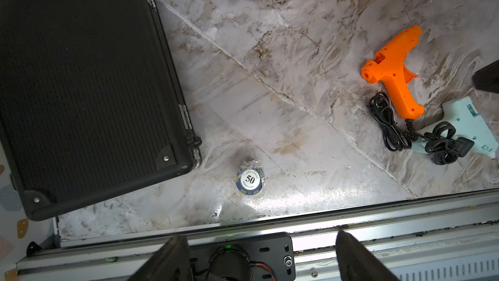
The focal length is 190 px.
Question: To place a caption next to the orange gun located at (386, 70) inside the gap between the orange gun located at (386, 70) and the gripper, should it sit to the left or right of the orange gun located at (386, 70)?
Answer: left

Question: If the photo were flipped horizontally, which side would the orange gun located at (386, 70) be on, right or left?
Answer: left

